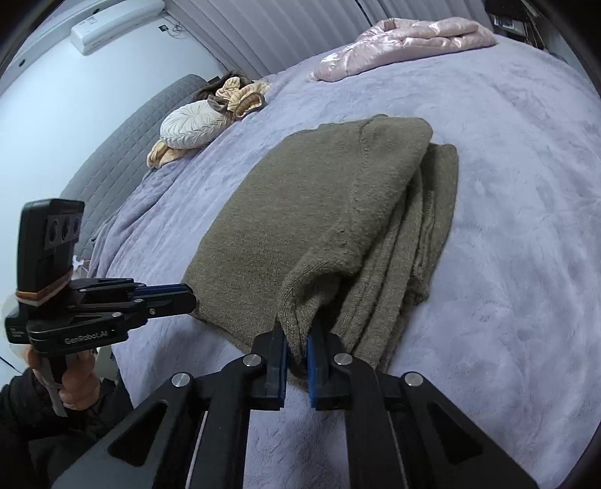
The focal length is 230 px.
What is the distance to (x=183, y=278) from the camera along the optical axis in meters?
0.214

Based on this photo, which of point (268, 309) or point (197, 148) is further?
point (197, 148)

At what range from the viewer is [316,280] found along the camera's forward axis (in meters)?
0.112

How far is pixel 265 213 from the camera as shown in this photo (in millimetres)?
189

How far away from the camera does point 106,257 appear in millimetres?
699

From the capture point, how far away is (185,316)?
0.760 feet

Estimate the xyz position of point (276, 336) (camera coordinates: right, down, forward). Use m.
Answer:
(-0.008, 0.034, 0.096)

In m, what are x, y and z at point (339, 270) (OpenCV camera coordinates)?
(0.022, 0.006, 0.111)

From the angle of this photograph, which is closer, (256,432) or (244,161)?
(256,432)

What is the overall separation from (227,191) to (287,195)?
0.252 meters

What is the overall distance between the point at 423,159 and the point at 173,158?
106.6cm

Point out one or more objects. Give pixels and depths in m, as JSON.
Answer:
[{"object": "grey headboard", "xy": [112, 169], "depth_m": 0.981}, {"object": "white round cushion", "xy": [191, 125], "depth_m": 0.767}]

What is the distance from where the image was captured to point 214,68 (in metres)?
1.610

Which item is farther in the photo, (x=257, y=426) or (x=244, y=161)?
(x=244, y=161)

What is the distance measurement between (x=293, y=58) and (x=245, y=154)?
63.46 inches

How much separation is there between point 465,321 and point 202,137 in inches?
39.03

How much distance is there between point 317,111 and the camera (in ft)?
1.273

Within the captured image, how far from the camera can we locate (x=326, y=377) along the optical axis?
0.071m
